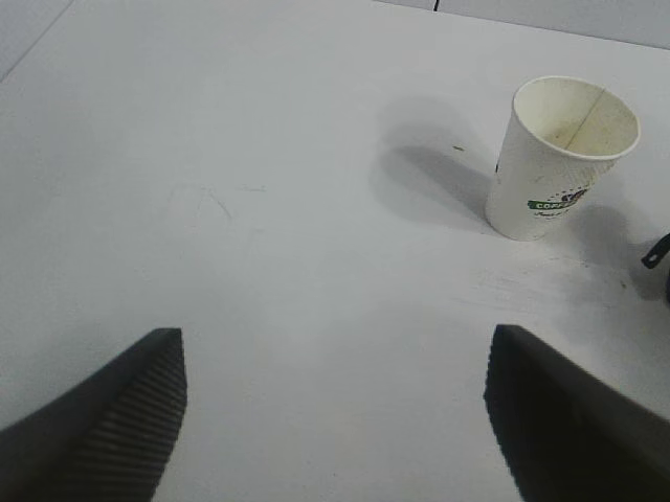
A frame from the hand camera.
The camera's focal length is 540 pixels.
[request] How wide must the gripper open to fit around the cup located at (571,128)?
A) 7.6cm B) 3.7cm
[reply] A
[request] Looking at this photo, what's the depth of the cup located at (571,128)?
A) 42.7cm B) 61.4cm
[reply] A
